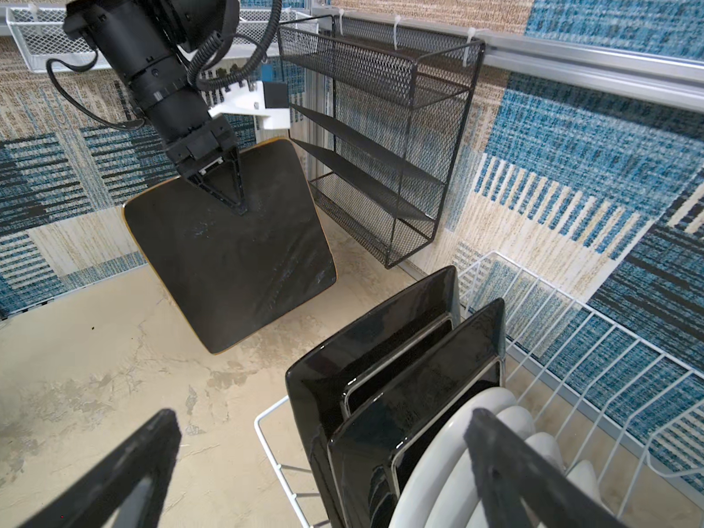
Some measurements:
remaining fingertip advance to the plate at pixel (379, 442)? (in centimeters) Roughly 7.3 centimeters ahead of the tips.
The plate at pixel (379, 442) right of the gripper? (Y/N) Y
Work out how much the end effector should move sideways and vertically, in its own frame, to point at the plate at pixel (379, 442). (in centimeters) Shift 3.8 centimeters to the right and 11.4 centimeters down.
